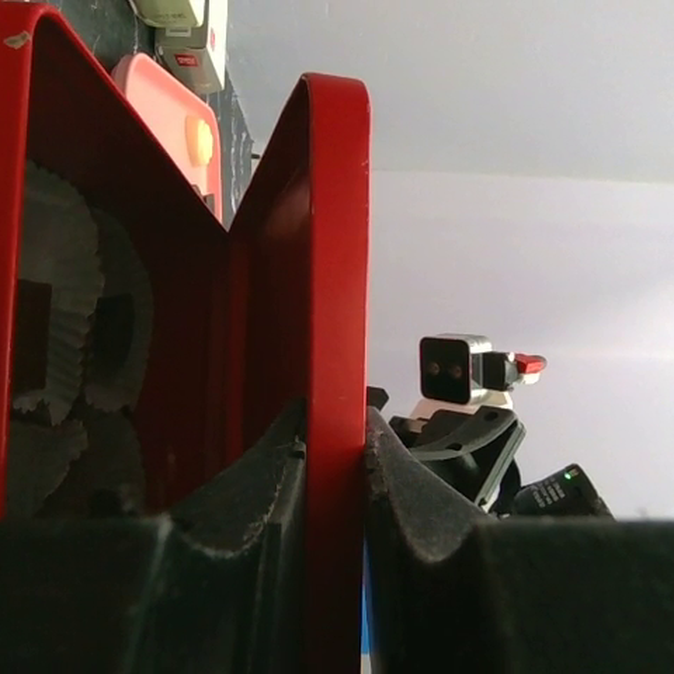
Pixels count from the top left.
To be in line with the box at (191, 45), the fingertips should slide 3.5 inches to the left.
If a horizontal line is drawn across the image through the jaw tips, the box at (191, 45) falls above it.
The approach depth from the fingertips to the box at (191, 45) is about 11.4 inches.
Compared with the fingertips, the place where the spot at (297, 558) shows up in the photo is lower.
